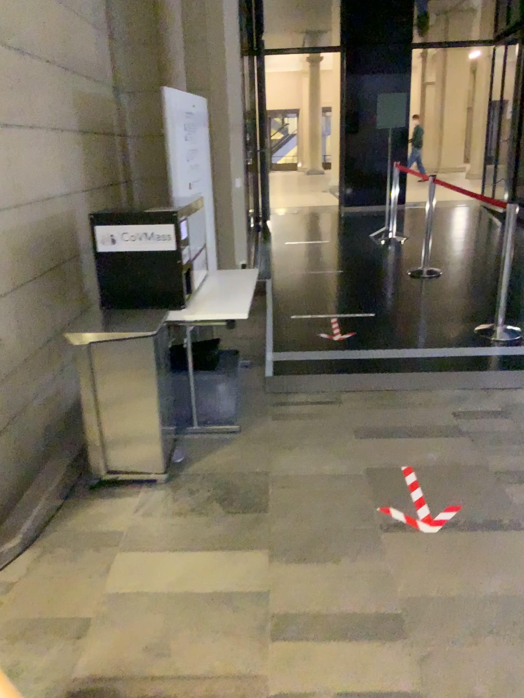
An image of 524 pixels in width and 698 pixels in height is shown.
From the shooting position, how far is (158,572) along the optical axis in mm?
2176

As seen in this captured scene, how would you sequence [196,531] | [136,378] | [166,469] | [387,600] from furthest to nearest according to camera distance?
1. [166,469]
2. [136,378]
3. [196,531]
4. [387,600]

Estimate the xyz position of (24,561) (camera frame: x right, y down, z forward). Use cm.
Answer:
(-91, 85, 225)

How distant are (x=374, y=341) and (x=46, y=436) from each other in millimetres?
2449

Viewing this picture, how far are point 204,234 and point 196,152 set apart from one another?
639 millimetres

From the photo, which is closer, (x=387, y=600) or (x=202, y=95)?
(x=387, y=600)

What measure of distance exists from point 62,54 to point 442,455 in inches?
128

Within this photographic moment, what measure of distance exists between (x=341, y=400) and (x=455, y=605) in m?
1.71

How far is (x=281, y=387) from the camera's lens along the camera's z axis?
3.82 m

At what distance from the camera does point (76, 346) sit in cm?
260

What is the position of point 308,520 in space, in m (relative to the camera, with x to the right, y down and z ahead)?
(0.20, 0.76, 2.45)

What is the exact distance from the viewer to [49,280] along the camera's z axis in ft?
11.0

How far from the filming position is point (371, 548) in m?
2.27

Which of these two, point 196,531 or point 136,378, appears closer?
point 196,531

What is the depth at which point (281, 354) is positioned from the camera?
4254 mm

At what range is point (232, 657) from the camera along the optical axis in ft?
5.91

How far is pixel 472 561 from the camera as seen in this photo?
2.18 m

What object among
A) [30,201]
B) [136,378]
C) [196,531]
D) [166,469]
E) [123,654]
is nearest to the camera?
[123,654]

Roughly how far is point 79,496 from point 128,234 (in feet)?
4.31

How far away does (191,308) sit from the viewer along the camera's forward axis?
3072 mm

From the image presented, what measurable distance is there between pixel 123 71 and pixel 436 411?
11.7 ft

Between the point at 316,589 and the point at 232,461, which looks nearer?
the point at 316,589

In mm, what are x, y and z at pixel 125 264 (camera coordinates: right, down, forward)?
(-708, -403, 3055)
